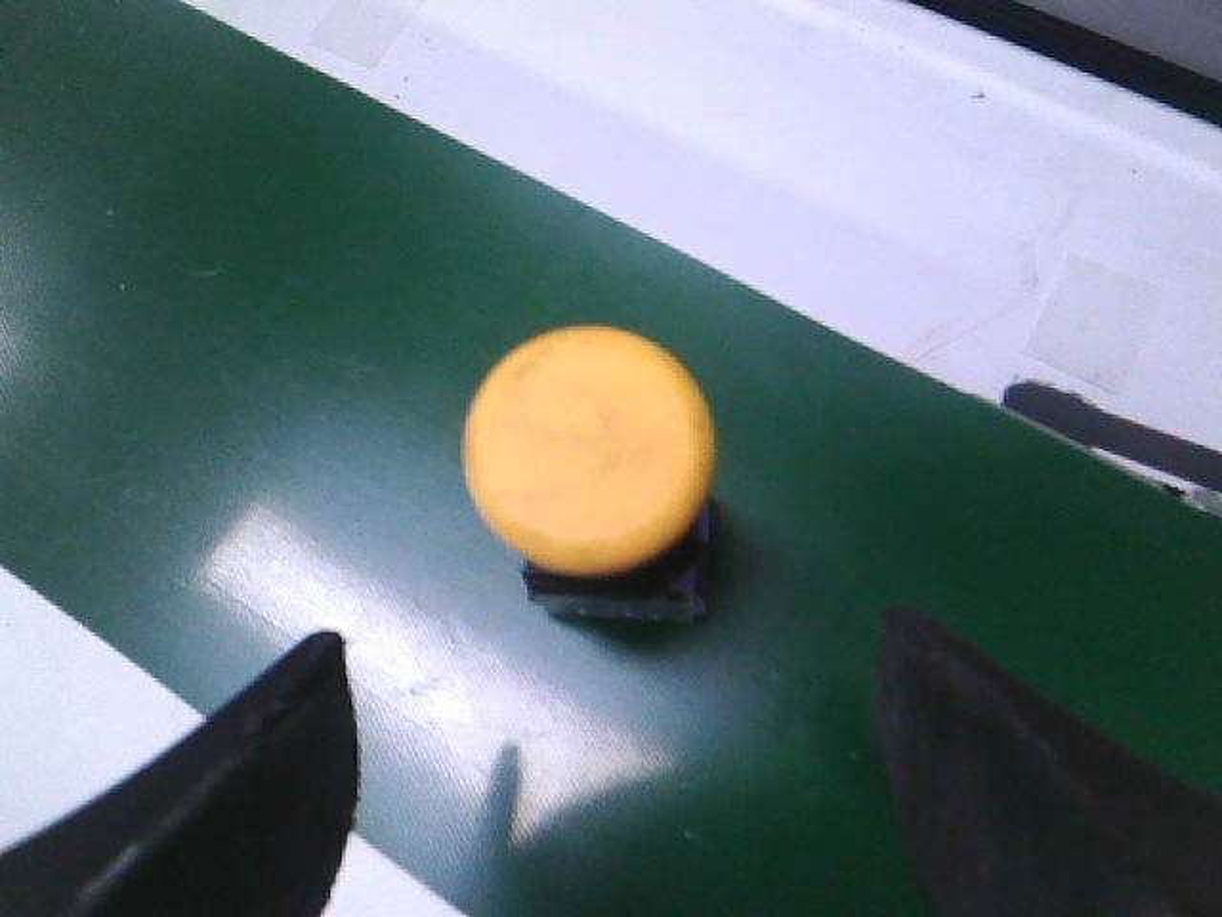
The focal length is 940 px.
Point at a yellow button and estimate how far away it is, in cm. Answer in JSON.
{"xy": [587, 440], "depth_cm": 14.8}
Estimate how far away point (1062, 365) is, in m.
0.29
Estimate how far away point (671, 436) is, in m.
0.15
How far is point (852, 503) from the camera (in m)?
0.21
